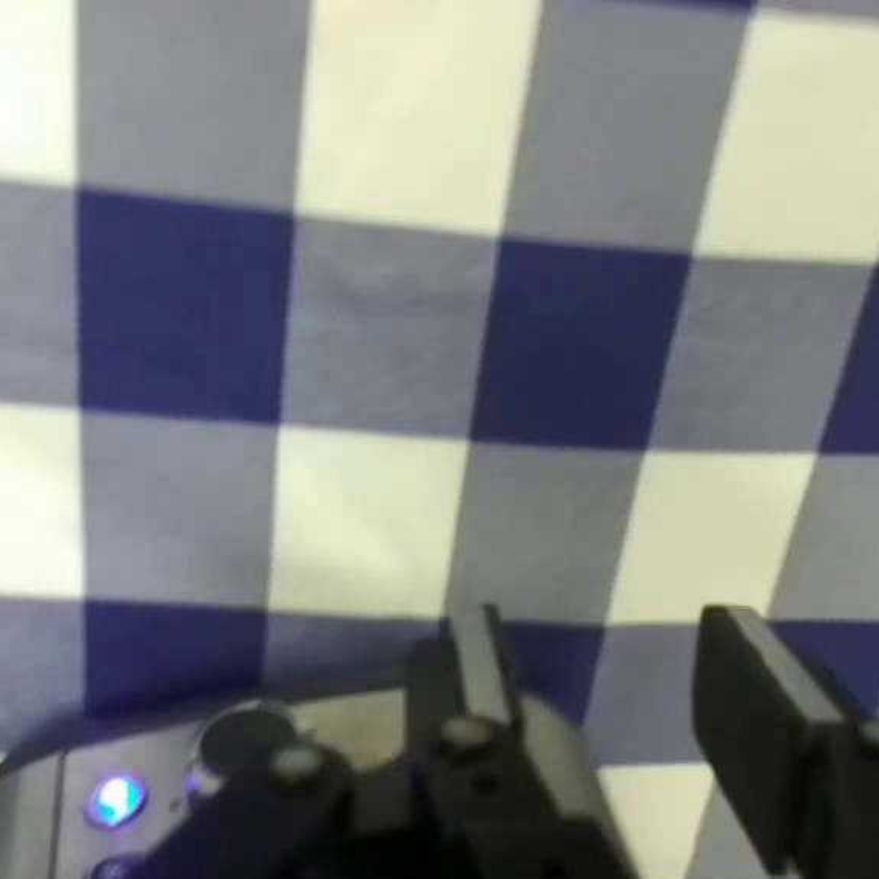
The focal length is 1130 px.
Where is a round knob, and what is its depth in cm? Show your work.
Location: (230, 737)
Edge pixels: (190, 767), (289, 711)
Size in the image = √((289 − 190)² + (767 − 711)²) = 114 px
True size ≈ 2.1 cm
Distance = focal length × true size ÷ size in the image = 1130 × 2.1 ÷ 114 = 20.8 cm
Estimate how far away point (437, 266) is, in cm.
21.3
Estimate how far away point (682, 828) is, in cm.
29.5
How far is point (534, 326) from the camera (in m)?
0.222
